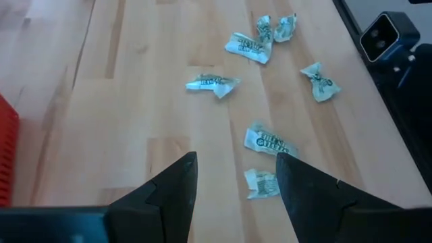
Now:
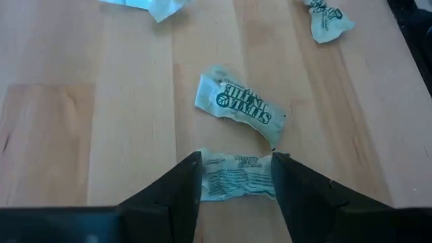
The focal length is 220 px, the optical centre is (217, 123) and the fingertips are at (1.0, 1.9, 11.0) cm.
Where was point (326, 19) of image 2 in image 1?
[321, 87]
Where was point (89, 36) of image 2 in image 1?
[182, 108]
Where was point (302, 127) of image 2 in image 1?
[309, 155]
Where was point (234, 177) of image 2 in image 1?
[271, 184]
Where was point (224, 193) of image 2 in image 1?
[266, 193]
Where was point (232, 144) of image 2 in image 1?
[267, 167]
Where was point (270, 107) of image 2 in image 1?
[287, 145]
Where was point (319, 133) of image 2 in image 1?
[320, 159]
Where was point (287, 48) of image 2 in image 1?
[298, 106]
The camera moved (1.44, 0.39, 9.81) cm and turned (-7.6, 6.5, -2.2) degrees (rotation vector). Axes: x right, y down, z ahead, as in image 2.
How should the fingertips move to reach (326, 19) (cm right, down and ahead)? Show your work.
Match in image 1: (321, 87)
Lens distortion: small
Without the rotation = (321, 87) rotated by (7.6, -6.5, 2.2) degrees = (296, 62)
Shift in y = 62 − 19 = 43 px
Pixels from centre = 62 − 123 = -61 px
Depth = (focal length × move down − pixels from centre × move ahead) / shift = (220 × 0.39 − (-61) × 9.81) / 43 = (85.8 − (-598.41)) / 43 = 684.21 / 43 = 15.9 cm
Right of the camera = (x − centre x) × depth / focal length = (326 − 217) × 15.9 / 220 = 7.9 cm
Down from the camera = (y − centre y) × depth / focal length = (19 − 123) × 15.9 / 220 = -7.5 cm
Offset = (right, down, depth) − fingertips = (7.9, -7.5, 15.9) − (1.0, 1.9, 11.0) = (6.9, -9.4, 4.9) cm
Is that point where the fingertips would close? no
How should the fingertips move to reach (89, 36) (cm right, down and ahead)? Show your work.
Match in image 1: (182, 108)
Lens distortion: small
Without the rotation = (182, 108) rotated by (7.6, -6.5, 2.2) degrees = (156, 76)
Shift in x = 156 − 89 = 67 px
Pixels from centre = 156 − 217 = -61 px
Depth = (focal length × move right − pixels from centre × move ahead) / shift = (220 × 1.44 − (-61) × 9.81) / 67 = (316.8 − (-598.41)) / 67 = 915.21 / 67 = 13.7 cm
Right of the camera ≈ -8.1 cm
Down from the camera ≈ -5.5 cm
Offset = (right, down, depth) − fingertips = (-8.1, -5.5, 13.7) − (1.0, 1.9, 11.0) = (-9.1, -7.4, 2.7) cm
Is that point where the fingertips would close? no
